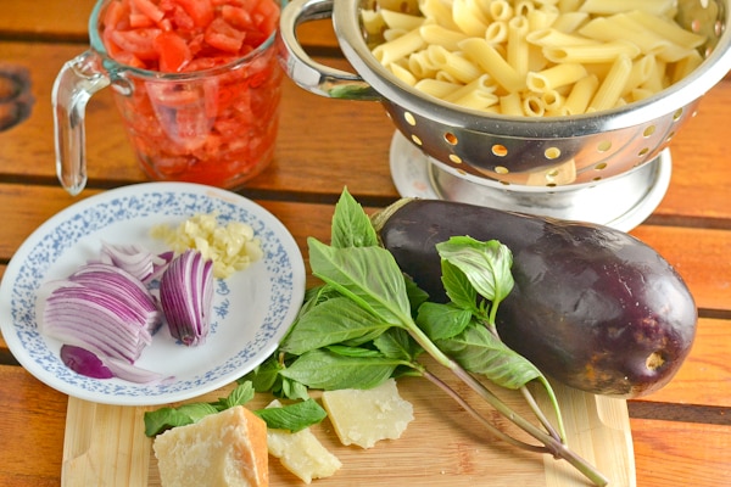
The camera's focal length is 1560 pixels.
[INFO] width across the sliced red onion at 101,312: 4.9 centimeters
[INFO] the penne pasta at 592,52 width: 1.1 centimeters
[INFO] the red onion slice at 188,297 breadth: 2.9 centimeters
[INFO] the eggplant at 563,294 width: 7.7 centimeters
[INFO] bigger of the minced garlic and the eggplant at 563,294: the eggplant
